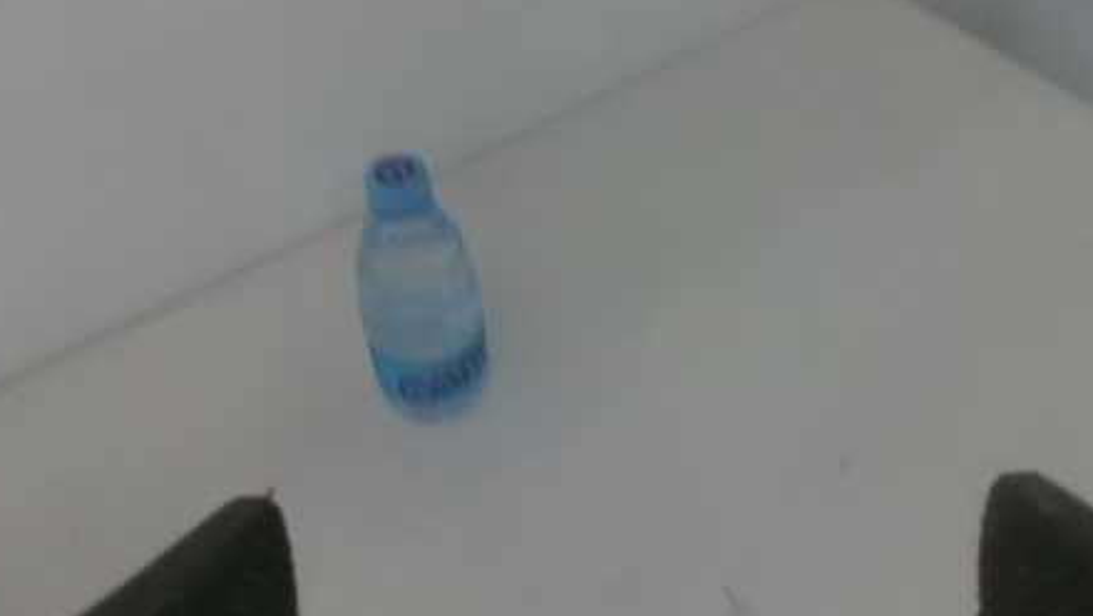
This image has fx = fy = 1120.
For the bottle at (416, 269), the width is 62 millimetres.
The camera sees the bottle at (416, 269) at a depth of 569 millimetres.
